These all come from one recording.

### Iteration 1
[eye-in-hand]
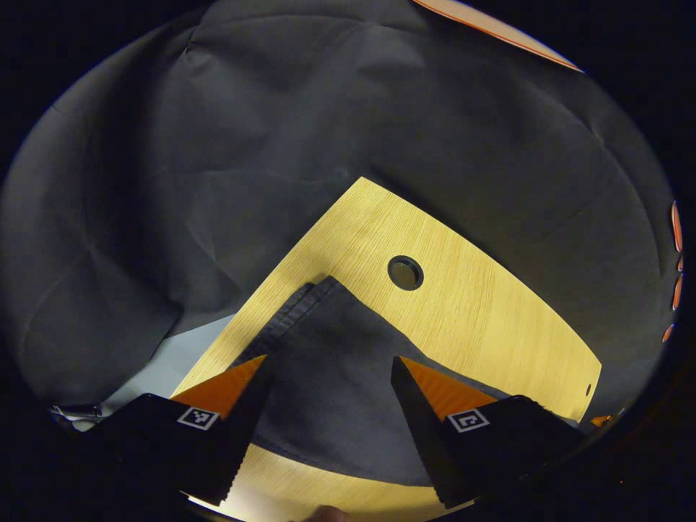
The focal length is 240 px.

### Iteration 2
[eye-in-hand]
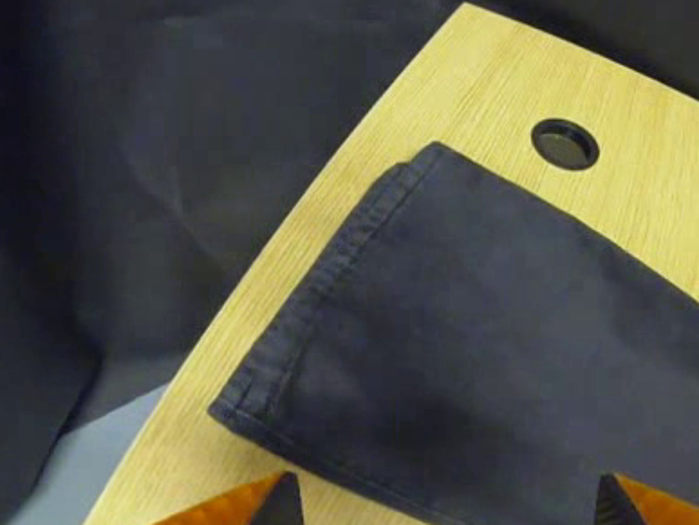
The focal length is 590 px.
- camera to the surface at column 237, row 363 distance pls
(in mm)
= 301
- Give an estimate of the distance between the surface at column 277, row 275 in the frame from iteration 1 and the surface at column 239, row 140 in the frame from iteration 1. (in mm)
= 325
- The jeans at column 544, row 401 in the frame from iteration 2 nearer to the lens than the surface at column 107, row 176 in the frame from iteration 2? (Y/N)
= Y
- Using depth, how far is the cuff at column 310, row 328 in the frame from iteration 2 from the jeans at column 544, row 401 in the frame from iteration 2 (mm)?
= 134
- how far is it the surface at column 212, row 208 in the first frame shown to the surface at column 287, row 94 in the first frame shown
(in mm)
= 368
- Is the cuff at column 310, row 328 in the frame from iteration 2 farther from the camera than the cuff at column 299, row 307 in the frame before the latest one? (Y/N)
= Y
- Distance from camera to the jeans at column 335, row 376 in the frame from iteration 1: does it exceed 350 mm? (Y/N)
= N
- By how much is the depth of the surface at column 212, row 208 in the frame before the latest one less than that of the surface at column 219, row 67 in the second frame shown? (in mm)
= 122
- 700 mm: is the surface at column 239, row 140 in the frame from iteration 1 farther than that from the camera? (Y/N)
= N
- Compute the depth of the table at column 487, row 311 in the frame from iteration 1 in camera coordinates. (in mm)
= 336
